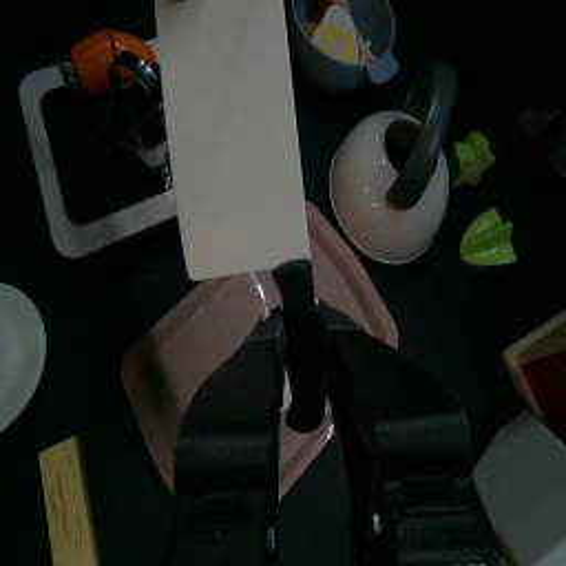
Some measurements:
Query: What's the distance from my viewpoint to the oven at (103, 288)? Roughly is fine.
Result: Not in frame
